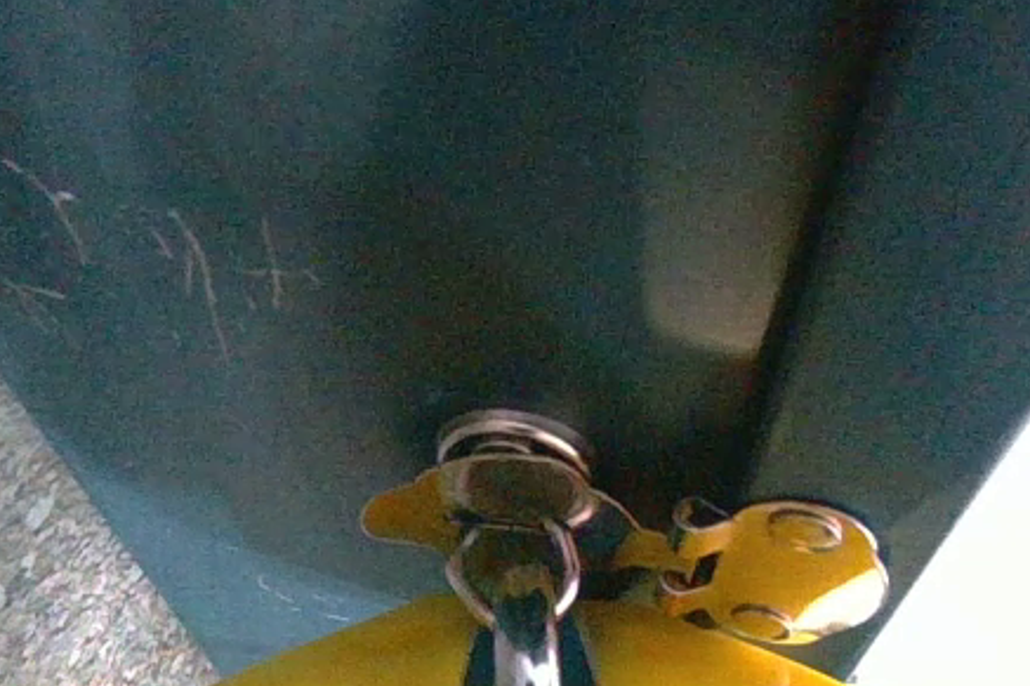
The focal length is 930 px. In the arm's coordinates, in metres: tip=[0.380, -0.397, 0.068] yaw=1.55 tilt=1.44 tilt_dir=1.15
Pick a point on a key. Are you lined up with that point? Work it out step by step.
Key: at (512, 571)
Spot straight below the gripper: (93, 586)
Offset right in the image: about -0.005 m (measured in the arm's xy plane; from this camera angle, the point appears right of the landing spot)
Offset up in the image: about 0.025 m
Image right, in the arm's axes = (cos(yaw), sin(yaw)) = (cos(1.55), sin(1.55)) = (0.021, 1.000)
Image up, in the arm's axes = (-sin(yaw), cos(yaw)) = (-1.000, 0.021)
Move = offset right * image right + offset up * image up = -0.005 * (0.021, 1.000) + 0.025 * (-1.000, 0.021) = (-0.025, -0.004) m
Goal = tip + move = (0.380, -0.397) + (-0.025, -0.004) = (0.355, -0.401) m
Length of the move = sqrt((-0.025)^2 + (-0.004)^2) = 0.025 m
Lined up (within 0.02 m)? 0.025 >= 0.02, so no
